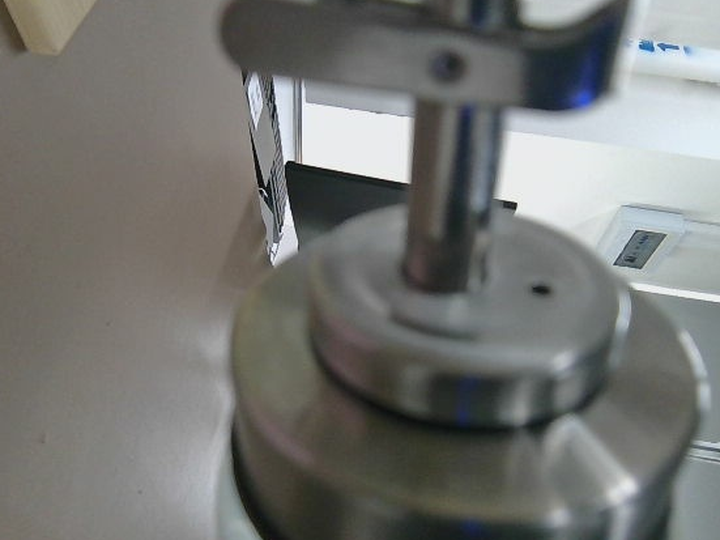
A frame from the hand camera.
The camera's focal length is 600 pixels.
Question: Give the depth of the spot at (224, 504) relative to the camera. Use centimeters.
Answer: Estimated at 12.6 cm.

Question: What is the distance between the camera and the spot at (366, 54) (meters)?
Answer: I'd estimate 0.095 m.

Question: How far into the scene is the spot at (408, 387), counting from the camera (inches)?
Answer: Roughly 4.1 in from the viewpoint.

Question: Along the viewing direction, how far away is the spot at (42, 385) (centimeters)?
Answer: Maybe 36.6 cm.

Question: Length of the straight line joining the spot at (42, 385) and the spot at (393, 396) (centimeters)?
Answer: 33.3 cm or so.

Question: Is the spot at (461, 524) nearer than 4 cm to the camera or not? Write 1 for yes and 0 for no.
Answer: 0

